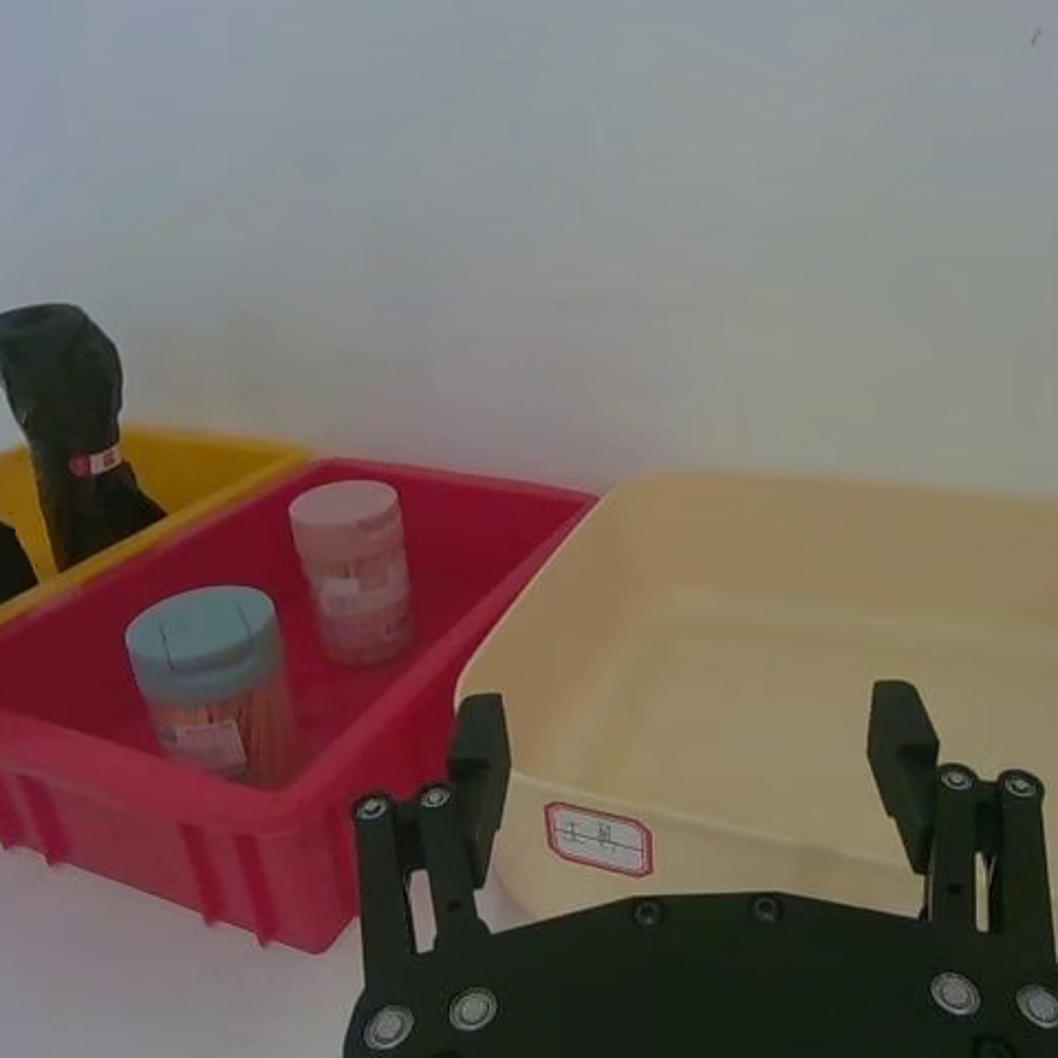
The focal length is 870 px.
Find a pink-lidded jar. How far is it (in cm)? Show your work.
Location: (349, 530)
Edge pixels: (340, 481), (370, 662)
Span in pixels = sqrt((370 - 340)^2 + (662 - 481)^2) = 183 px
Actual span: about 9.0 cm
Distance = focal length * actual span / span in pixels = 870 * 9.0 / 183 = 42.8 cm
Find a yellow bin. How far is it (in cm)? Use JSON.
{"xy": [192, 472], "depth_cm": 53.4}
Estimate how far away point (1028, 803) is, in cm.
14.5
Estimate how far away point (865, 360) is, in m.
0.418
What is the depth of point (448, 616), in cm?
46.8
